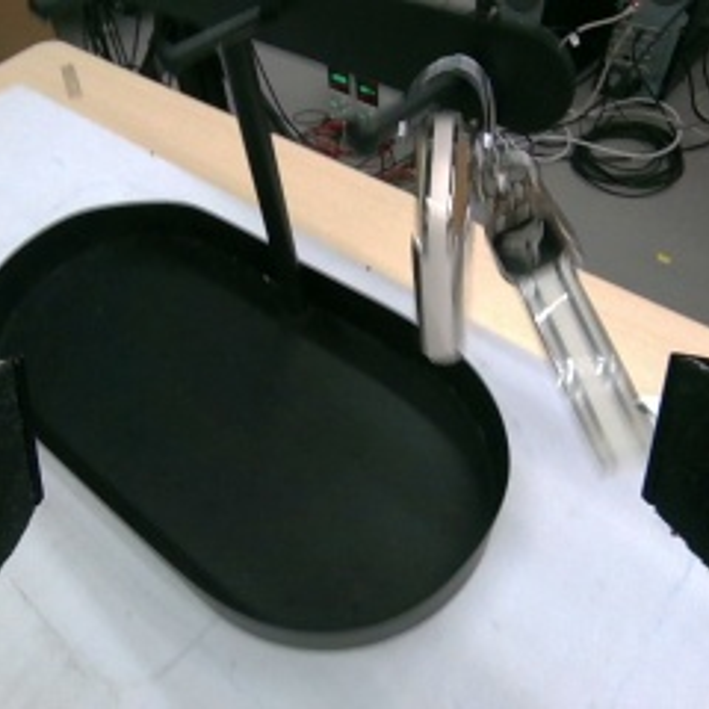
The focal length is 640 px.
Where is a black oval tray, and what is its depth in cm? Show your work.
Position in the image: (290, 450)
Edges: (145, 537), (338, 283)
Size in the image = sqrt((338 - 145)^2 + (537 - 283)^2) = 319 px
True size ≈ 15.4 cm
Distance = focal length * true size / size in the image = 640 * 15.4 / 319 = 30.9 cm
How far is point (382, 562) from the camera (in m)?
0.261
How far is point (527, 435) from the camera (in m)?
0.291
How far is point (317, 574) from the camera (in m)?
0.262
